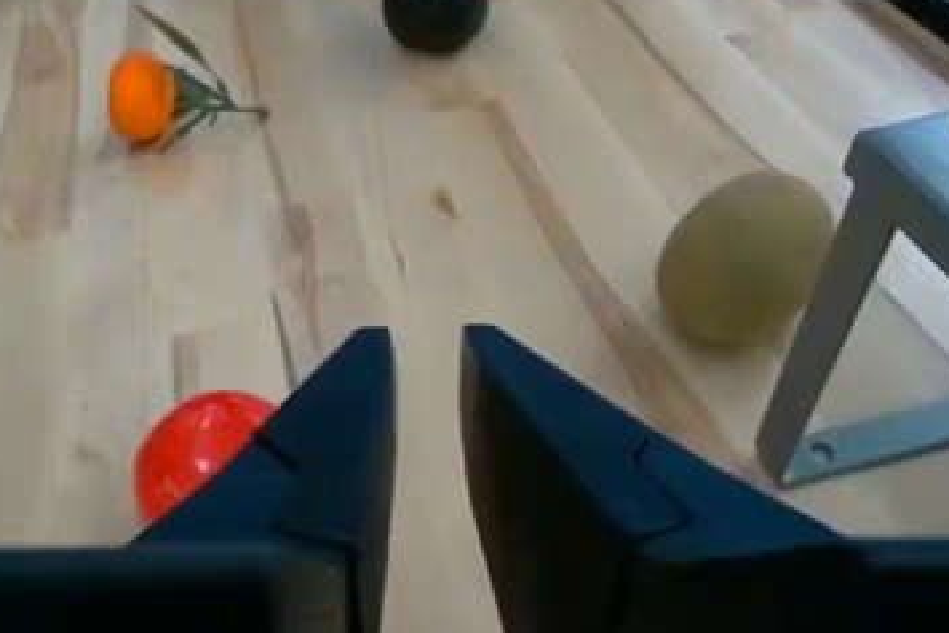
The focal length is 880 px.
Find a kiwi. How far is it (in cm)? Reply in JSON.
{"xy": [749, 241], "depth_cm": 30.0}
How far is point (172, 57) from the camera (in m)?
0.514
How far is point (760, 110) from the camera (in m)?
0.418
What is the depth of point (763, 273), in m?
0.297
